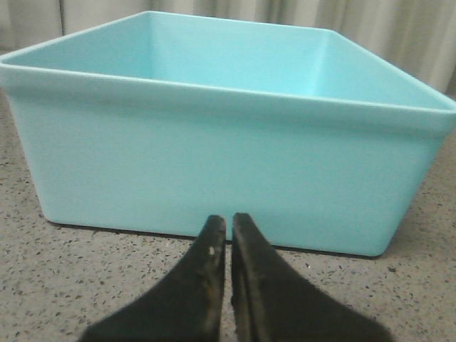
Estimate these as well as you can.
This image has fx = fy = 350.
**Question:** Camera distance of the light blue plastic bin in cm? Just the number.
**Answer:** 18.4

